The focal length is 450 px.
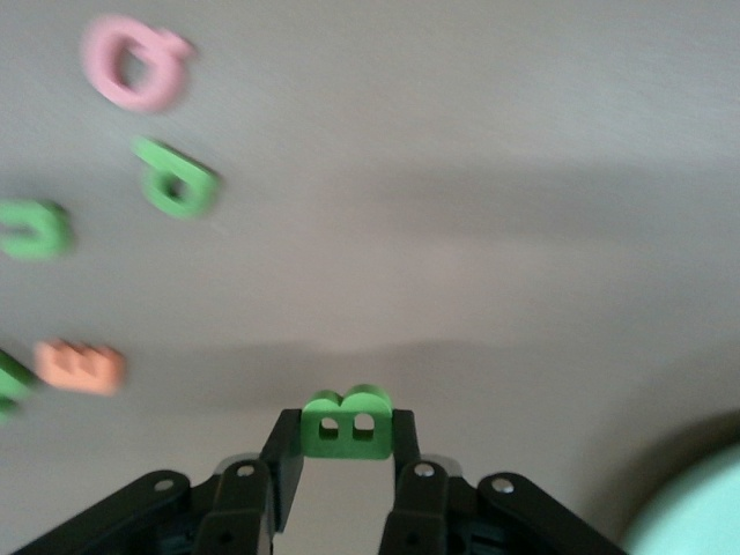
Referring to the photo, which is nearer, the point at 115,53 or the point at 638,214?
the point at 115,53

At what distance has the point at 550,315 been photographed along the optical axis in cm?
21.0

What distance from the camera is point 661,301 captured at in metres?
0.21

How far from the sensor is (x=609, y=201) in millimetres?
196

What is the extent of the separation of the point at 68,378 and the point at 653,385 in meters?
0.28

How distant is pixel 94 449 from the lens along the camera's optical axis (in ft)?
0.75

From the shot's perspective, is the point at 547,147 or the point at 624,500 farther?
the point at 624,500

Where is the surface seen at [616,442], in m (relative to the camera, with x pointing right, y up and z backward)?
(0.125, -0.082, -0.229)

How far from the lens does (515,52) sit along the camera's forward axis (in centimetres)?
17.9

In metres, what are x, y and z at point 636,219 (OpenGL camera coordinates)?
(0.117, 0.028, -0.198)

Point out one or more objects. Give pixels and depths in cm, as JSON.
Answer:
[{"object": "green letter", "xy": [347, 422], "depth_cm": 15.1}]

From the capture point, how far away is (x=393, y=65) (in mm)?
180

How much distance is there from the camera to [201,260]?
7.96 inches

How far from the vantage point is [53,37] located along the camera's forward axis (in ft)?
0.58

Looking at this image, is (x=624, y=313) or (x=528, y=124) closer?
(x=528, y=124)

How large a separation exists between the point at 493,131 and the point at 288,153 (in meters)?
0.09

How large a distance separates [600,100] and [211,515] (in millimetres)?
200

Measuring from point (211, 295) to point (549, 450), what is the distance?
186mm
